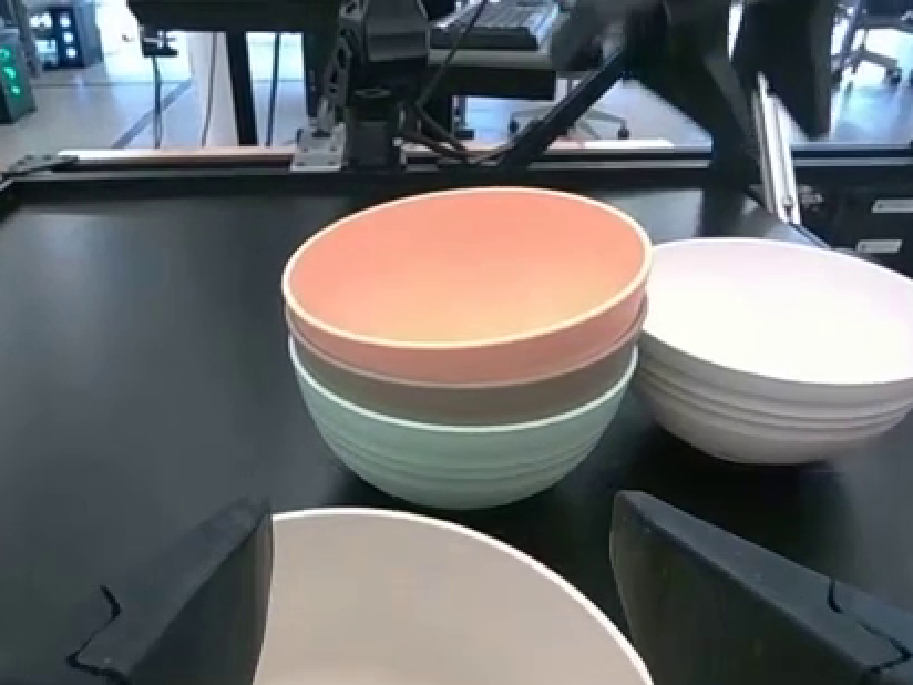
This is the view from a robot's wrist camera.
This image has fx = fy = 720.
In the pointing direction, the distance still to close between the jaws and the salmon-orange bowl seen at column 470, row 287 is 0.265 metres.
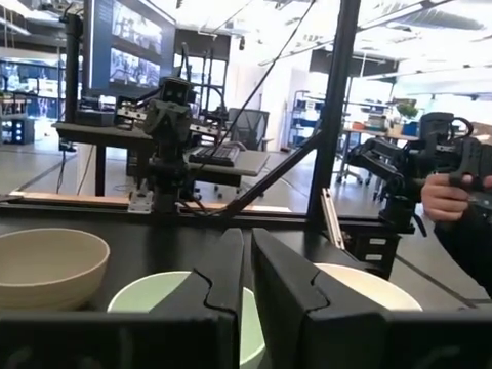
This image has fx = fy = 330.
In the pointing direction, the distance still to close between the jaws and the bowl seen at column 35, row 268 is 0.278 metres.
